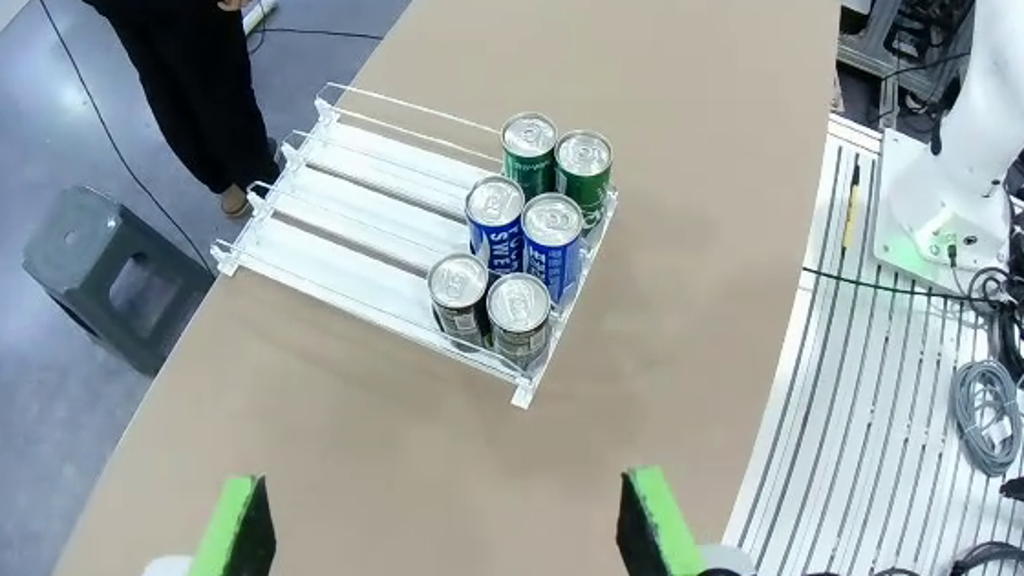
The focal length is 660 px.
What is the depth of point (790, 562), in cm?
62.9
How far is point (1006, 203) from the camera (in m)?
0.72
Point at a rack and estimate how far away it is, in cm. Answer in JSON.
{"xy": [361, 214], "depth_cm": 72.9}
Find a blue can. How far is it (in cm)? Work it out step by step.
Pixel: (494, 202)
Edge pixels: (469, 225), (520, 225)
Size in the image = 520 − 469 = 51 px
Actual size ≈ 4.3 cm
Depth = focal length × actual size / size in the image = 660 × 4.3 / 51 = 55.6 cm
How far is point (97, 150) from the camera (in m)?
2.08
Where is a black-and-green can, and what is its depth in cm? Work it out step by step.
Pixel: (527, 136)
Edge pixels: (503, 157), (553, 157)
Size in the image = 553 − 503 = 50 px
Actual size ≈ 4.5 cm
Depth = focal length × actual size / size in the image = 660 × 4.5 / 50 = 59.4 cm
